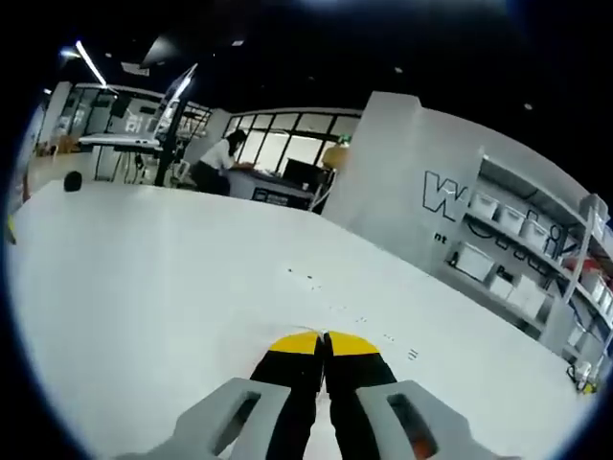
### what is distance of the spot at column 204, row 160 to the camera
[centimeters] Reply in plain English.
Maybe 215 centimetres.

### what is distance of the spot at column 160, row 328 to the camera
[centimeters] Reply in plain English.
Maybe 12 centimetres.

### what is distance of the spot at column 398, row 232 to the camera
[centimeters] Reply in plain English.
Maybe 242 centimetres.

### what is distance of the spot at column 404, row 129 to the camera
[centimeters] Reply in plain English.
Maybe 225 centimetres.

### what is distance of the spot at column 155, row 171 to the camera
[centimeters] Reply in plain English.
Maybe 284 centimetres.

